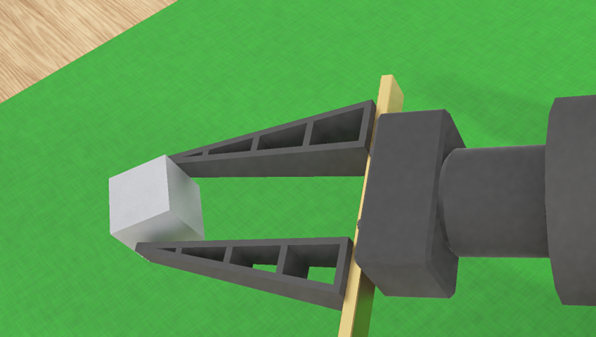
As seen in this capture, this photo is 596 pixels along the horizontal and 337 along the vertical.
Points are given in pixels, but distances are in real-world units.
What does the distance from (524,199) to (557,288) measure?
3.4cm

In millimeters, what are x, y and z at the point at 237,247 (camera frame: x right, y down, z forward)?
(-27, 35, 348)

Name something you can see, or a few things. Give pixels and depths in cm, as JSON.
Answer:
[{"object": "cube", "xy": [154, 204], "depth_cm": 37.1}]

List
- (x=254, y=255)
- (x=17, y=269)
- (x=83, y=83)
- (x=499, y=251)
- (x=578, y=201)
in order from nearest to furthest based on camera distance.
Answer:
(x=578, y=201)
(x=499, y=251)
(x=254, y=255)
(x=17, y=269)
(x=83, y=83)

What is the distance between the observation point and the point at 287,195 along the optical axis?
631 mm

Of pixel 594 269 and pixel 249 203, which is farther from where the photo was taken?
pixel 249 203

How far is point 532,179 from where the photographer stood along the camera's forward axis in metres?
0.291

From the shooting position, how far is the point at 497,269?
56.0 centimetres

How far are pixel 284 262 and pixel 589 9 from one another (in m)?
0.523

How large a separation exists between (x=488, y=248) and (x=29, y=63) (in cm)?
213.4

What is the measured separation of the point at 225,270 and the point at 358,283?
6.4 cm

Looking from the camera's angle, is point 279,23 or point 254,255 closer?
point 254,255

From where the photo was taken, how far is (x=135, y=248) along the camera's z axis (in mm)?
376

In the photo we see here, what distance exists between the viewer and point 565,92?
0.666 m

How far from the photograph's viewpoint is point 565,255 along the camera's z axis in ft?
0.888

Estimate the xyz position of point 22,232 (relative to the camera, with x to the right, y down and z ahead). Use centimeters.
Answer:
(-22.5, 5.3, 64.2)

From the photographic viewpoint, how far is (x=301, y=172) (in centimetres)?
37.4

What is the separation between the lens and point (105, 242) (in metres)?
0.624
